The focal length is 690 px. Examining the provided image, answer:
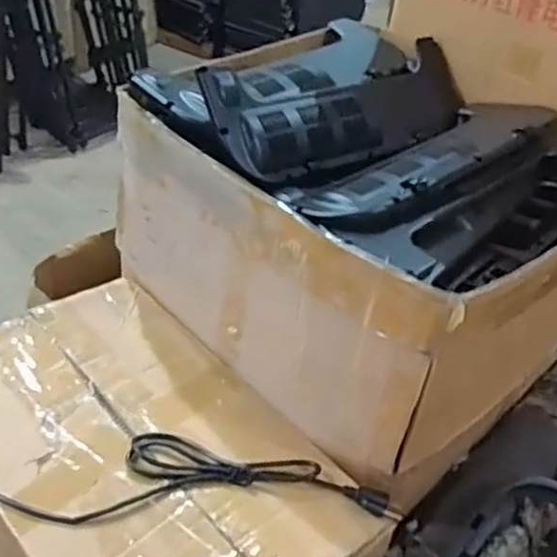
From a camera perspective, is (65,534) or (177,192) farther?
(177,192)

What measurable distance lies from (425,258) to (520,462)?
36.1cm

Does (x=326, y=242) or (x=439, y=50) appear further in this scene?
(x=439, y=50)

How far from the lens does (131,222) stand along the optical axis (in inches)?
38.97

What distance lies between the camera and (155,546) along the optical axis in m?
0.721

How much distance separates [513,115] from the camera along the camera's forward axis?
1.089 meters

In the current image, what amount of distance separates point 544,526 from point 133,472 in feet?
1.757

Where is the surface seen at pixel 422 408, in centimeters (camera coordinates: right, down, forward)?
(14.9, 13.8, 74.1)

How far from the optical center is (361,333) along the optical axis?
74.4 cm

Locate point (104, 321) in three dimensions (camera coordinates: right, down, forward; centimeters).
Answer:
(-25.1, 6.2, 96.3)

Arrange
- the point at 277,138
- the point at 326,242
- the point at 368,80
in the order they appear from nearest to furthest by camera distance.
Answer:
1. the point at 326,242
2. the point at 277,138
3. the point at 368,80

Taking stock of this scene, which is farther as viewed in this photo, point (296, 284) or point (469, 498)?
point (469, 498)

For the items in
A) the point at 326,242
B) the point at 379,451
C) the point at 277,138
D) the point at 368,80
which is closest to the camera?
the point at 326,242

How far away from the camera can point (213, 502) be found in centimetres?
76.1

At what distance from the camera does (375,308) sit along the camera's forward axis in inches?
28.00

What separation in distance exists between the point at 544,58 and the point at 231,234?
1.852ft

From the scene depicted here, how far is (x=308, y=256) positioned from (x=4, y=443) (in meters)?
0.429

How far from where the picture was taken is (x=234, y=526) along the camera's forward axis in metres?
0.741

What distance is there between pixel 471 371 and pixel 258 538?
0.292 m

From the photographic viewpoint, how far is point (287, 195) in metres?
0.861

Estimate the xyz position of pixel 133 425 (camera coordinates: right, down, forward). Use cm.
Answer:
(-18.1, 18.1, 83.0)

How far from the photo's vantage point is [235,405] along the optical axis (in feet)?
2.946

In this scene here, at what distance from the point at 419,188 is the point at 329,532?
0.404 meters
